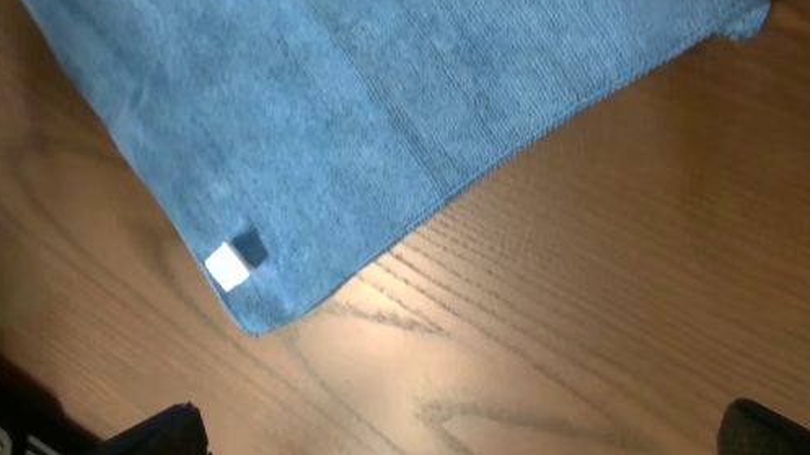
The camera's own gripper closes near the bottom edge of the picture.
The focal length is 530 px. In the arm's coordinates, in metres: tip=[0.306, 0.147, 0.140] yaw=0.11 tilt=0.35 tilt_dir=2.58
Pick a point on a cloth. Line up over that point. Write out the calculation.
Cloth: at (315, 90)
Spot straight below the gripper: (547, 259)
Error right in the picture ≈ -0.110 m
Error up in the picture ≈ 0.075 m
Picture right, in the arm's axes = (cos(yaw), sin(yaw)) = (cos(0.11), sin(0.11)) = (0.994, 0.110)
Picture up, in the arm's axes = (-sin(yaw), cos(yaw)) = (-0.110, 0.994)
Move = error right × picture right + error up × picture up = -0.110 × (0.994, 0.110) + 0.075 × (-0.110, 0.994) = (-0.118, 0.062) m
Goal = tip + move = (0.306, 0.147) + (-0.118, 0.062) = (0.188, 0.209) m
Length of the move = √((-0.118)² + 0.062²) = 0.133 m
Lined up before moving (within 0.02 m)? 0.133 ≥ 0.02, so no
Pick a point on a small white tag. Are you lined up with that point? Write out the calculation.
Small white tag: at (227, 268)
Spot straight below the gripper: (547, 259)
Error right in the picture ≈ -0.171 m
Error up in the picture ≈ -0.017 m
Picture right, in the arm's axes = (cos(yaw), sin(yaw)) = (cos(0.11), sin(0.11)) = (0.994, 0.110)
Picture up, in the arm's axes = (-sin(yaw), cos(yaw)) = (-0.110, 0.994)
Move = error right × picture right + error up × picture up = -0.171 × (0.994, 0.110) + (-0.017) × (-0.110, 0.994) = (-0.168, -0.036) m
Goal = tip + move = (0.306, 0.147) + (-0.168, -0.036) = (0.138, 0.111) m
Length of the move = √((-0.168)² + (-0.036)²) = 0.172 m
Lined up (within 0.02 m)? 0.172 ≥ 0.02, so no
